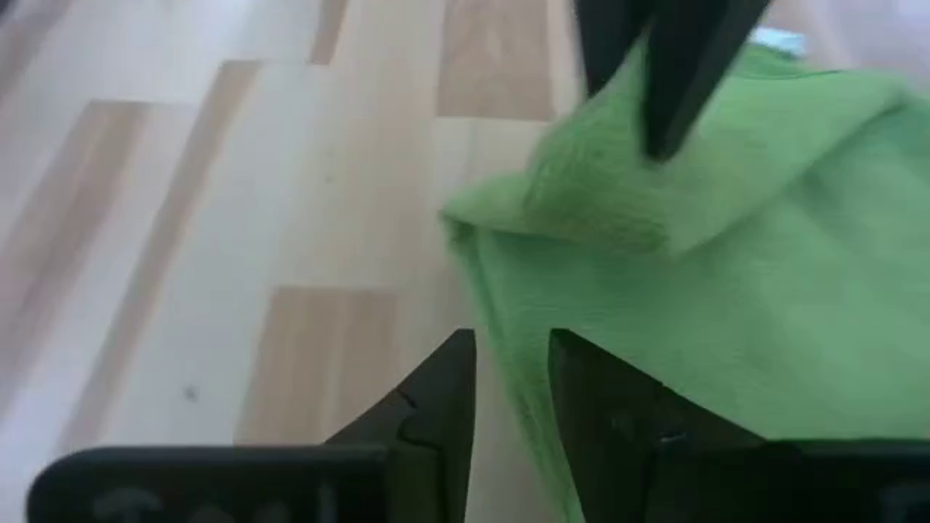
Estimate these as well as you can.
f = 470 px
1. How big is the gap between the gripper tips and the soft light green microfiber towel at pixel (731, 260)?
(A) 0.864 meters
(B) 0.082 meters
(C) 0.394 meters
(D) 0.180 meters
(B) 0.082 meters
